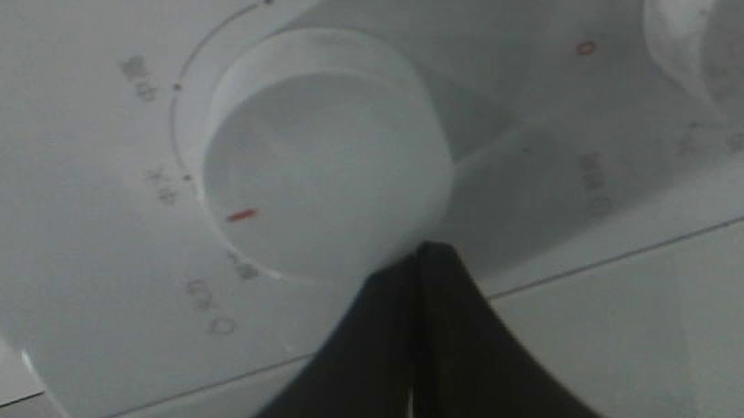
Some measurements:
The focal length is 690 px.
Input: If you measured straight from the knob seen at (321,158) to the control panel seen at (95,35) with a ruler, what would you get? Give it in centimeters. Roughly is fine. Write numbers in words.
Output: four centimetres
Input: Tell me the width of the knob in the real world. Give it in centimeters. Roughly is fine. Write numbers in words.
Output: four centimetres
